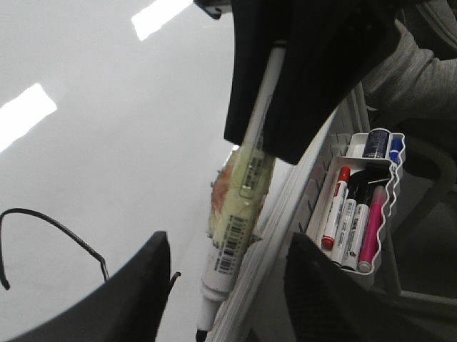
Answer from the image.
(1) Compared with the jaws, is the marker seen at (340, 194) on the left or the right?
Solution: right
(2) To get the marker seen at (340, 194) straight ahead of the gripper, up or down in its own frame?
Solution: down
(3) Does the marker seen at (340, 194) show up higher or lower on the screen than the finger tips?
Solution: higher
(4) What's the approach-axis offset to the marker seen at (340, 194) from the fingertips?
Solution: 34.4 centimeters
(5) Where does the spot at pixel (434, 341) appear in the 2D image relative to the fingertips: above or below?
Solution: below
